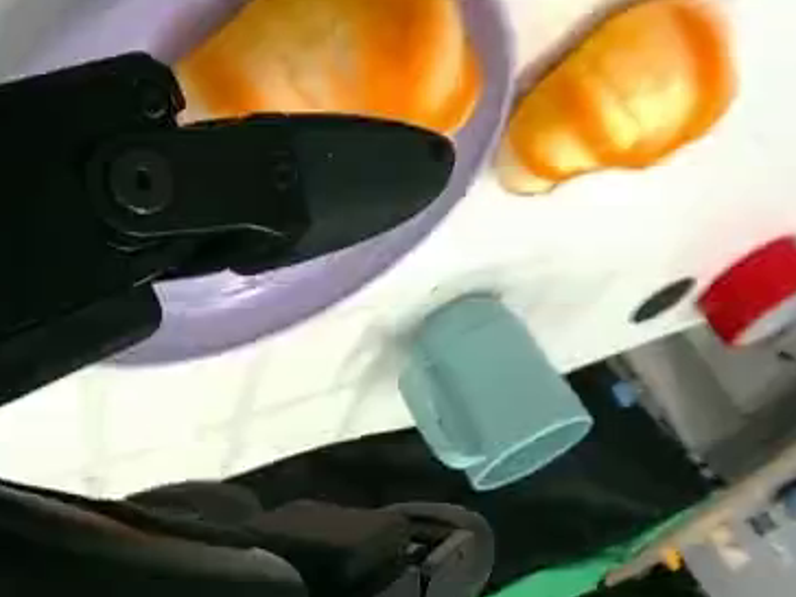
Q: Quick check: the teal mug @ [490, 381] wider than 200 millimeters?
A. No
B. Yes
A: A
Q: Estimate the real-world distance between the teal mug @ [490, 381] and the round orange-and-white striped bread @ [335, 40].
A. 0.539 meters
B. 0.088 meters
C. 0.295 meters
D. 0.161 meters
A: C
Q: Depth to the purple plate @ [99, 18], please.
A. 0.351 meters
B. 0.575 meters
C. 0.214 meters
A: C
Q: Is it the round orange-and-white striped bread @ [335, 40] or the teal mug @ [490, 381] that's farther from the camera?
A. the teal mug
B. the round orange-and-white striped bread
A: A
